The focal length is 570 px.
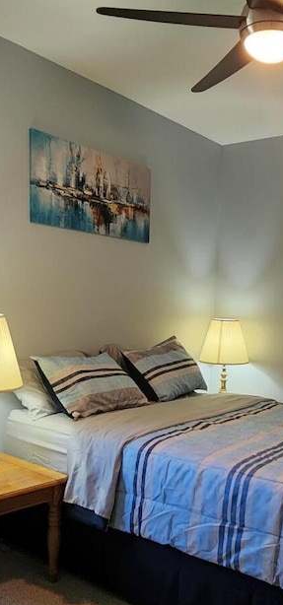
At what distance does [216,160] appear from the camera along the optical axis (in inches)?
189

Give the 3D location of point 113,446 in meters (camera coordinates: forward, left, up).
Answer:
(2.43, 0.12, -0.63)

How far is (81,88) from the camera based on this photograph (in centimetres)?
364

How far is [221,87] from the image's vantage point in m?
3.56

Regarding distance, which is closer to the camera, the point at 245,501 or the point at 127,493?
the point at 245,501

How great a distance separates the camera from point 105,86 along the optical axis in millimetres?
3775

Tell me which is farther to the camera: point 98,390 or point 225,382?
point 225,382

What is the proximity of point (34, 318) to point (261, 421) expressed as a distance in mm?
1413

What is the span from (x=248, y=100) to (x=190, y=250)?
121 centimetres

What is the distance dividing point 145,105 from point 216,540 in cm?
302

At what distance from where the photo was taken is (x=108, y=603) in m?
2.36

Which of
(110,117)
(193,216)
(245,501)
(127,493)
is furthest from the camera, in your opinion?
(193,216)

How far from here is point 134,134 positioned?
13.2 feet

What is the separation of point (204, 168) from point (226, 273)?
829 mm

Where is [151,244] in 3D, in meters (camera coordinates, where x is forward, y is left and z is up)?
(4.18, -0.08, 0.38)

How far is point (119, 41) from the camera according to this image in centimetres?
309

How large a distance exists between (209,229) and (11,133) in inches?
76.8

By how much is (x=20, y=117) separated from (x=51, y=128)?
0.22 metres

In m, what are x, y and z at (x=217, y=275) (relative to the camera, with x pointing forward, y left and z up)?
(4.83, -0.65, 0.20)

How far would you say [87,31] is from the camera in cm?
303

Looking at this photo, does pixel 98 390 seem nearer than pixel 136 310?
Yes

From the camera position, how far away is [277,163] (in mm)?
4488

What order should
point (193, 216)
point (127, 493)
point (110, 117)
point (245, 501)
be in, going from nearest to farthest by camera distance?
point (245, 501), point (127, 493), point (110, 117), point (193, 216)
